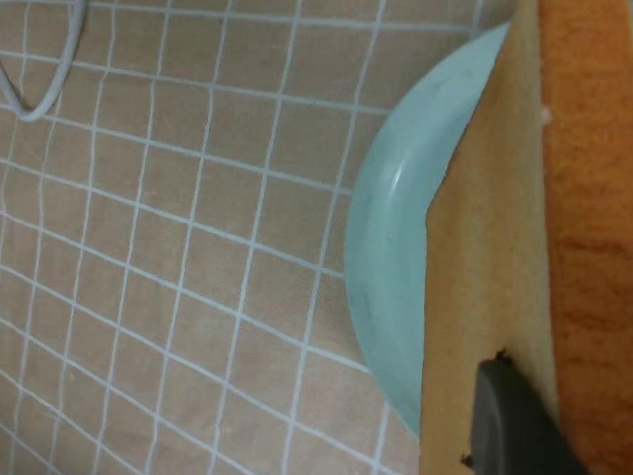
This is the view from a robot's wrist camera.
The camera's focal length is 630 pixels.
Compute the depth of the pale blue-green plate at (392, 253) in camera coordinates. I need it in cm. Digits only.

29

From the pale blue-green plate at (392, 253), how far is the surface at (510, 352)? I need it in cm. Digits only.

18

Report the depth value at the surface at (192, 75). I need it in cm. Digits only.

38

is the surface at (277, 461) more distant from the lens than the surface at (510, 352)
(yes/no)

yes

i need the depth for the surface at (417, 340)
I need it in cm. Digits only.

28

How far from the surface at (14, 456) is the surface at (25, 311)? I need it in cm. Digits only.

11

